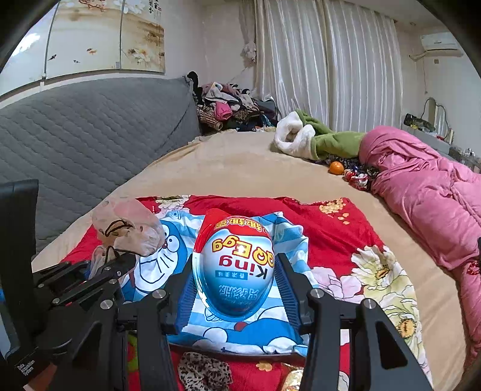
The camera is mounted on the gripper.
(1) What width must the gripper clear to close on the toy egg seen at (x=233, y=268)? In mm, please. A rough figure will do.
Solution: approx. 44mm
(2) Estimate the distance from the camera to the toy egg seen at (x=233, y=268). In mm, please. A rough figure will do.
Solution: approx. 87mm
